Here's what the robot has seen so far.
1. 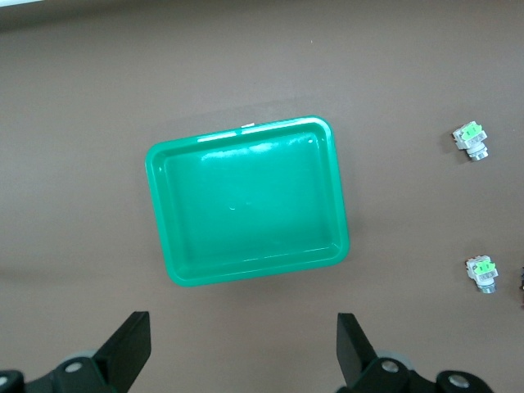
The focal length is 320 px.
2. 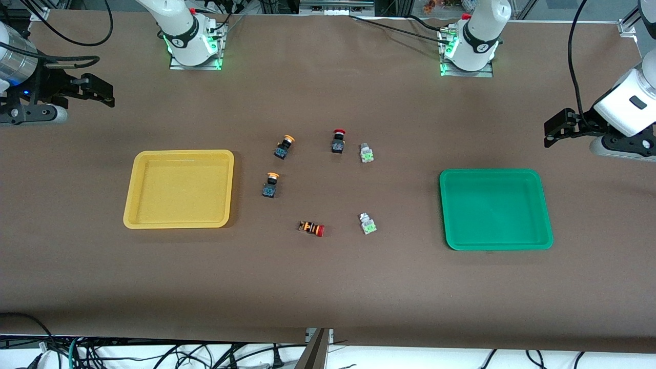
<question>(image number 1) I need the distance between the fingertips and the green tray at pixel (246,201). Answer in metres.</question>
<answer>Close to 0.430 meters.</answer>
